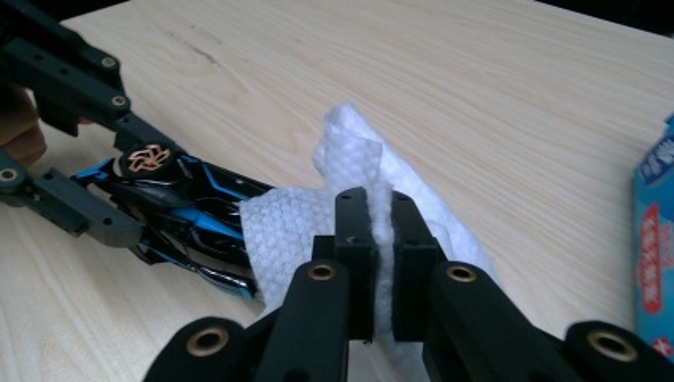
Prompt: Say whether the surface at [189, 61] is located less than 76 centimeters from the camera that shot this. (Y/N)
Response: Y

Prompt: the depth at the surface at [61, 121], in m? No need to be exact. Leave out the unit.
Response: 0.18

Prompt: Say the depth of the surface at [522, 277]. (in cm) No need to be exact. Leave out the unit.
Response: 18

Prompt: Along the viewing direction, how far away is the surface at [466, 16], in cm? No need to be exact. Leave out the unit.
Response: 38

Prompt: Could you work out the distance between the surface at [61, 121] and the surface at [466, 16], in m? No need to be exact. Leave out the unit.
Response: 0.38

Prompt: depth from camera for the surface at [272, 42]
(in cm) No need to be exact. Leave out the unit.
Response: 34

